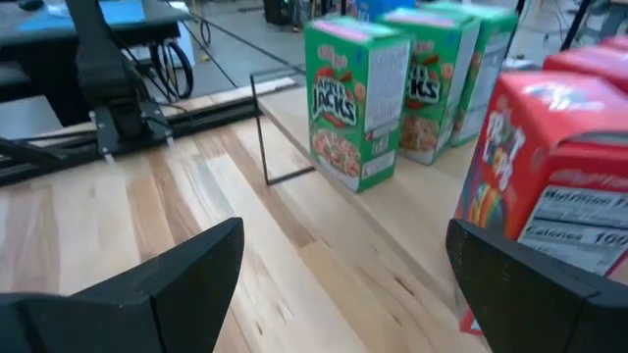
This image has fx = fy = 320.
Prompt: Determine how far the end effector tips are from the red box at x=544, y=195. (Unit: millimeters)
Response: About 70 mm from the red box at x=544, y=195.

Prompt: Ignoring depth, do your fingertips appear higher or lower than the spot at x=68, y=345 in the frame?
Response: The fingertips are higher in the frame.

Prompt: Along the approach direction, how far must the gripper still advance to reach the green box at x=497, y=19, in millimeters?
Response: 188 mm.

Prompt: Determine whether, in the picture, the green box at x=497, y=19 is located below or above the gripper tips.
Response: In the picture, the green box at x=497, y=19 is above the gripper tips.

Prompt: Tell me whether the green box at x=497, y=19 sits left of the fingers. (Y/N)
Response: N.

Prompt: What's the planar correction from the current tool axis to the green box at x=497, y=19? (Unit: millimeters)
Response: It's 134 mm to the right and 88 mm up in the gripper's frame.

